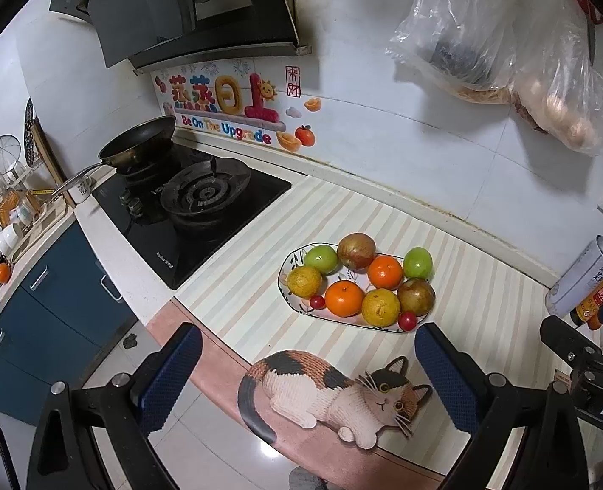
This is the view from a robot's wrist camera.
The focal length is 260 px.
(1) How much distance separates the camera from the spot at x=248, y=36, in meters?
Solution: Estimated at 0.407 meters.
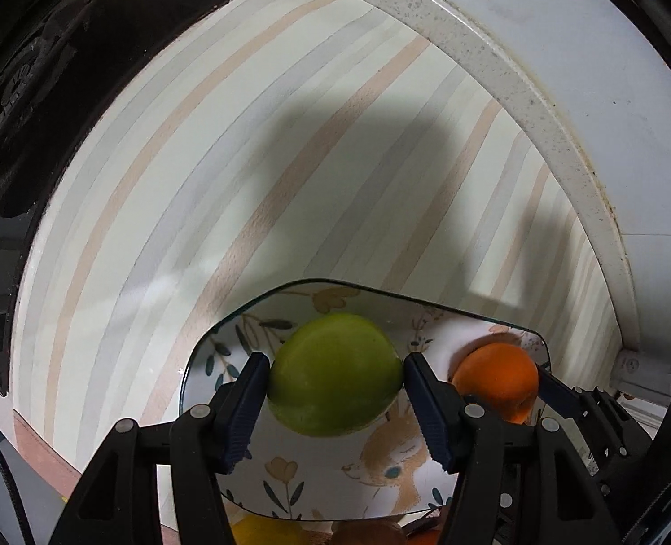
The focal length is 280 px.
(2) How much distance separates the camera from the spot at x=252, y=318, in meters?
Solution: Estimated at 0.118 meters.
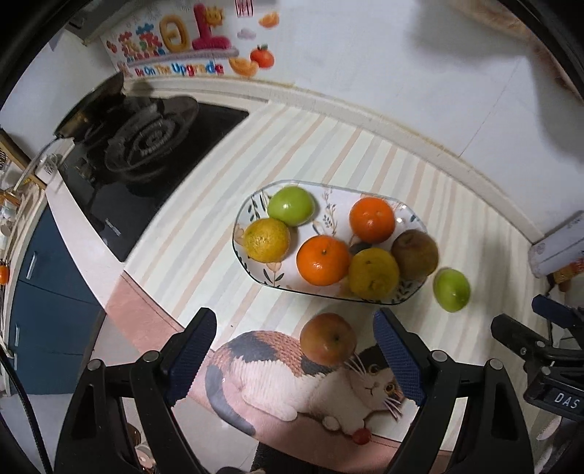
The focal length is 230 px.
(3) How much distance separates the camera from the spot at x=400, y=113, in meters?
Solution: Estimated at 0.323 meters.
